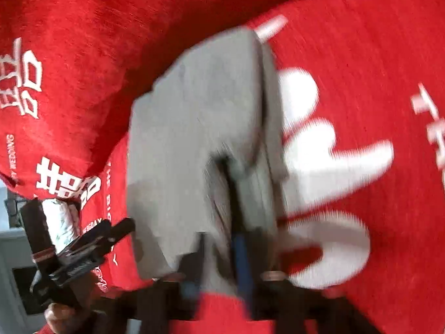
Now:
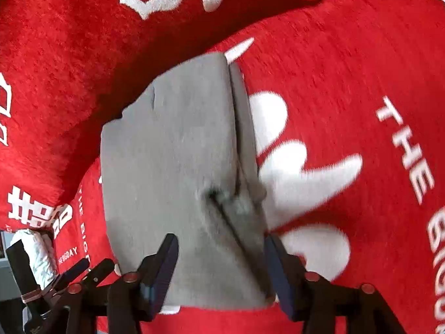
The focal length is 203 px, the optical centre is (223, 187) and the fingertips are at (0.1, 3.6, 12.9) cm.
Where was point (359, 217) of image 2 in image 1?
[384, 214]
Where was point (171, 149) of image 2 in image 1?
[196, 123]
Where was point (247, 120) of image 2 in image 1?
[274, 96]
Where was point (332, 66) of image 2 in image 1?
[366, 49]
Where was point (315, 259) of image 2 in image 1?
[332, 253]
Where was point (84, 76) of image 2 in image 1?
[113, 52]
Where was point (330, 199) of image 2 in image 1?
[355, 188]
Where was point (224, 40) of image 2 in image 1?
[253, 18]
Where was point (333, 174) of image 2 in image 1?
[361, 161]
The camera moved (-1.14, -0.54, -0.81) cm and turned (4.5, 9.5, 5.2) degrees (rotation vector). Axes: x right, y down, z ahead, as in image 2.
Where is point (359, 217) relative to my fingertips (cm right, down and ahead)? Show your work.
Same point in image 1: (384, 214)
Lens distortion: too large to triangulate
Estimated depth ~ 12.9 cm
Right of the camera ~ 10.6 cm
Down from the camera ~ 2.3 cm
From the fingertips = (right, down, depth) - fingertips = (10.6, 2.3, 12.9) - (0.1, 3.6, 12.9) = (10.5, -1.3, 0.0) cm
Between the fingers? no
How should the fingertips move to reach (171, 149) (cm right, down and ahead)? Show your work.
Same point in image 1: (196, 123)
Lens distortion: small
Corrected for the turn = (196, 123) rotated by (-4.5, -9.5, -5.2) degrees = (156, 142)
Shift in x = 156 - 171 = -15 px
Pixels from centre = 156 - 223 = -67 px
Depth = (focal length * move right - pixels from centre * move ahead) / shift = (203 * (-1.14) - (-67) * (-0.81)) / (-15) = (-231.42 - 54.27) / (-15) = -285.69 / (-15) = 19.0 cm
Right of the camera = (x - centre x) * depth / focal length = (171 - 223) * 19.0 / 203 = -4.9 cm
Down from the camera = (y - centre y) * depth / focal length = (149 - 187) * 19.0 / 203 = -3.6 cm
From the fingertips = (right, down, depth) - fingertips = (-4.9, -3.6, 19.0) - (0.1, 3.6, 12.9) = (-5.0, -7.2, 6.1) cm
Between the fingers? no
